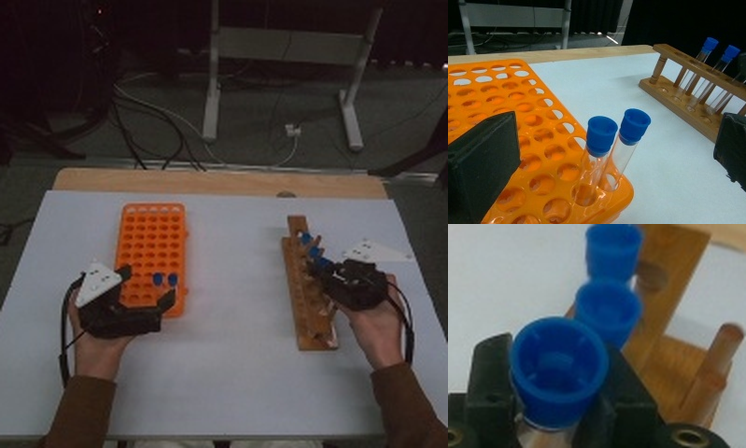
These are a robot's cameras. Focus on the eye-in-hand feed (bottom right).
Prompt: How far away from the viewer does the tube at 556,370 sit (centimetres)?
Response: I'd say 9.0 centimetres.

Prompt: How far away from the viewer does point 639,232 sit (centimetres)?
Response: I'd say 13.1 centimetres.

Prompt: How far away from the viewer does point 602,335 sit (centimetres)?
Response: I'd say 8.9 centimetres.

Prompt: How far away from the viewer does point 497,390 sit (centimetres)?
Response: I'd say 7.7 centimetres.

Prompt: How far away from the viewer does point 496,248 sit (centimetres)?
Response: I'd say 32.9 centimetres.

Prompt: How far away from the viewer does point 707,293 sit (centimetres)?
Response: I'd say 31.5 centimetres.

